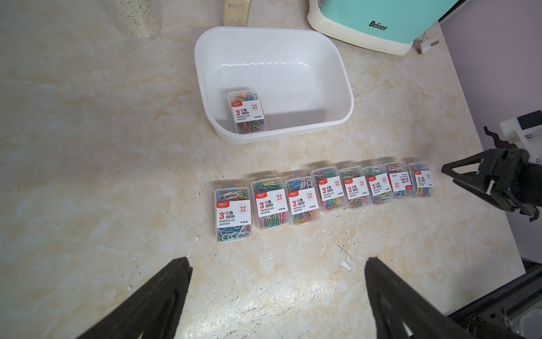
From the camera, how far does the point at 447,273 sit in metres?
0.376

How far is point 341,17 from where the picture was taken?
38.4 centimetres

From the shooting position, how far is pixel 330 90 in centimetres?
36.0

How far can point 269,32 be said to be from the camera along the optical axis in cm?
30.6

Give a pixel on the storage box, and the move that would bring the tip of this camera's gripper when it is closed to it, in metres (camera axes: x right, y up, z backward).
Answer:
(349,96), offset (0.129, 0.155, -0.224)

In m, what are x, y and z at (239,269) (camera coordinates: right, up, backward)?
(-0.047, -0.142, -0.273)

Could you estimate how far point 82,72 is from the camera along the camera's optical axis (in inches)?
10.47

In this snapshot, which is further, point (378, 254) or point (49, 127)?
point (378, 254)

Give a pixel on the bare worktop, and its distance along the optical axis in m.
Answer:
(88, 147), 0.250 m

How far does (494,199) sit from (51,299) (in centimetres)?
62.1

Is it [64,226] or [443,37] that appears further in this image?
[443,37]

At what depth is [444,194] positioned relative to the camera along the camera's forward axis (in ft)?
1.368

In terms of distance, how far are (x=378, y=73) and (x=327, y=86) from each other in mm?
167

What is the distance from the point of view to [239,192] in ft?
0.903

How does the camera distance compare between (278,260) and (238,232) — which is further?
(278,260)

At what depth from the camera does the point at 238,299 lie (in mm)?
264

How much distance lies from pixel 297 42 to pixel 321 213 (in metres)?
0.287

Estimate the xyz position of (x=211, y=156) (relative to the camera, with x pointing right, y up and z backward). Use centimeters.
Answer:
(-9.4, 1.1, -29.4)

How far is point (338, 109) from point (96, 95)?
37.4 centimetres
